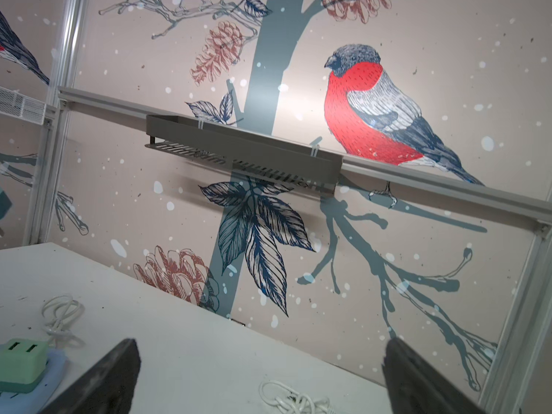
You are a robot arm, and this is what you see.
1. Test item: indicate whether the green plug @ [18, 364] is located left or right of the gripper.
Going by the photo, left.
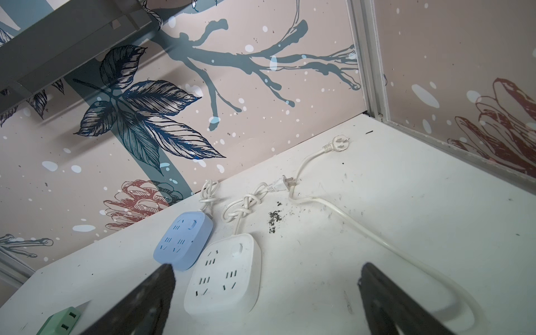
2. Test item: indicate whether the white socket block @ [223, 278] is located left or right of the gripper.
Going by the photo, left.
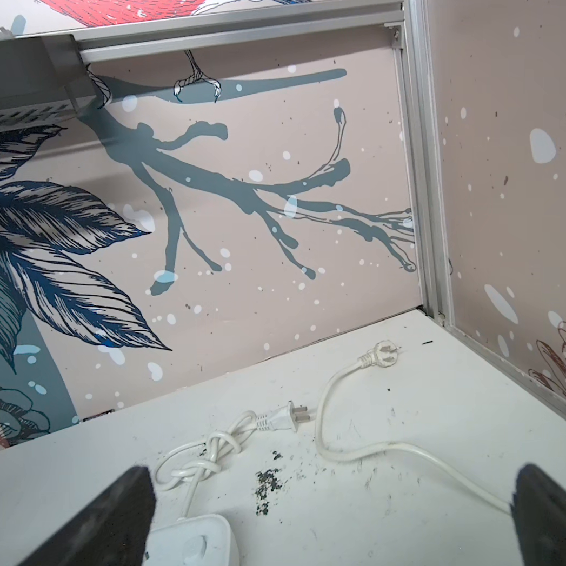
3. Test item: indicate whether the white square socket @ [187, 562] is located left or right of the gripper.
Going by the photo, left.
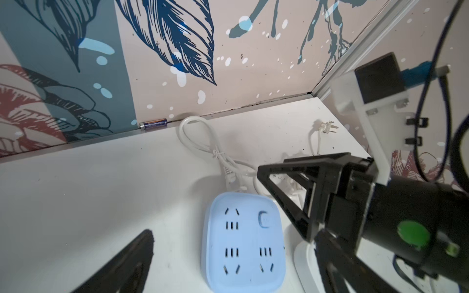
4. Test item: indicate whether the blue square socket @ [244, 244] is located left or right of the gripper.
Going by the photo, right.
